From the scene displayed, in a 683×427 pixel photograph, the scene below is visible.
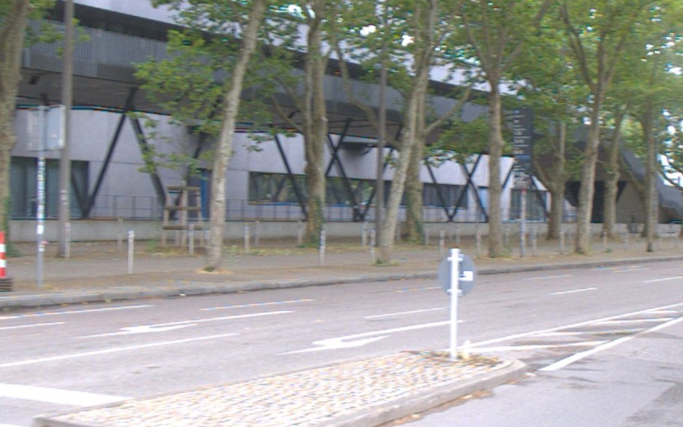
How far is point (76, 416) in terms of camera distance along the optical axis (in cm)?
825

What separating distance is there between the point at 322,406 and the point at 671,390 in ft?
12.1

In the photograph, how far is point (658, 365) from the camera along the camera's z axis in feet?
41.1

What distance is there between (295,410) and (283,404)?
145 millimetres

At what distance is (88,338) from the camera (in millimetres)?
14756

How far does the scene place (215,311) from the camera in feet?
63.3

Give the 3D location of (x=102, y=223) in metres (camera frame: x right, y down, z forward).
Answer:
(-9.54, 0.38, 49.15)

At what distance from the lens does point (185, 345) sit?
13762 mm

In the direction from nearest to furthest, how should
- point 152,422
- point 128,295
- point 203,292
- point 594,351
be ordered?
point 152,422 → point 594,351 → point 128,295 → point 203,292

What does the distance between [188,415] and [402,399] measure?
5.84ft

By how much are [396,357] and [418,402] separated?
7.42ft

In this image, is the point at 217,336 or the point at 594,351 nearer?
the point at 594,351

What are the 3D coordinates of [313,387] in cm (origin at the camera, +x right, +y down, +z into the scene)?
(-22, 131, 963)

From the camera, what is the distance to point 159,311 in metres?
19.2

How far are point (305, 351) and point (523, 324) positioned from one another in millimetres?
4509

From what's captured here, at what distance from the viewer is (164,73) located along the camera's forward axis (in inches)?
1445

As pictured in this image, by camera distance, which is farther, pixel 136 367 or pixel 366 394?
pixel 136 367

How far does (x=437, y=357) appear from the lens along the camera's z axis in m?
11.7

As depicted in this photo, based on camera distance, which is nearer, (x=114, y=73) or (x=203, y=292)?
(x=203, y=292)

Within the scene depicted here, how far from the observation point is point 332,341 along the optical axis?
14.3 m

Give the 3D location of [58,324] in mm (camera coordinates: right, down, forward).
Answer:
(-3823, 1436, 16665)

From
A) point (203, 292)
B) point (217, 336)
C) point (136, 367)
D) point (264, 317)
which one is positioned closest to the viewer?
point (136, 367)

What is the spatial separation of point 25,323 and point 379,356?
7116 mm
